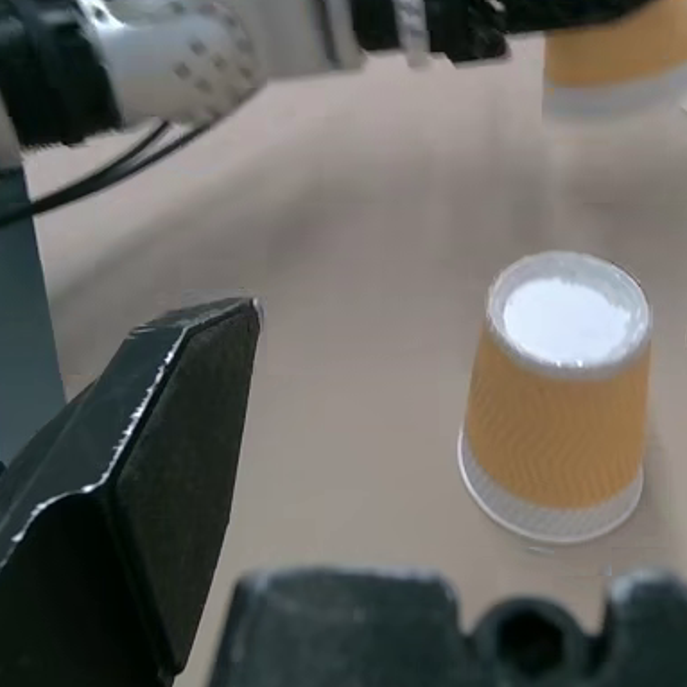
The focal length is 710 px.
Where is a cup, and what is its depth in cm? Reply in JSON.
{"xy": [553, 440], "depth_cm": 22.5}
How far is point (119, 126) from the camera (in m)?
0.300
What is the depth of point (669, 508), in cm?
25.6
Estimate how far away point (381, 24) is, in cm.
32.1
